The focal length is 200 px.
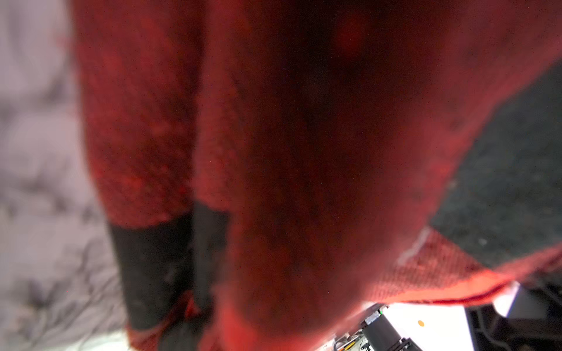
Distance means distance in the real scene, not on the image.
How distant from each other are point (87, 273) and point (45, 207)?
0.69 inches

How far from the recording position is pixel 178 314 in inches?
2.56

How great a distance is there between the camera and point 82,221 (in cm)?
3.8

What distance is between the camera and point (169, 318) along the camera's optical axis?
6.4 centimetres

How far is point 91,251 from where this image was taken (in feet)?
0.135

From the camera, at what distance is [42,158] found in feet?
0.102

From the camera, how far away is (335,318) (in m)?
0.059

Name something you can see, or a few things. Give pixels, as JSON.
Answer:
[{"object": "lifted shirt", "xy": [274, 152]}]

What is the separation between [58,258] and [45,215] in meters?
0.010

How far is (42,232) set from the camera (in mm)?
36

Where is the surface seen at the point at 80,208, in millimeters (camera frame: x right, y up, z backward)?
(-36, -4, -37)

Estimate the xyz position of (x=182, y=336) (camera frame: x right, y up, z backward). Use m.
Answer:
(-0.029, -0.045, -0.061)

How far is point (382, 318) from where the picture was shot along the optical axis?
435mm
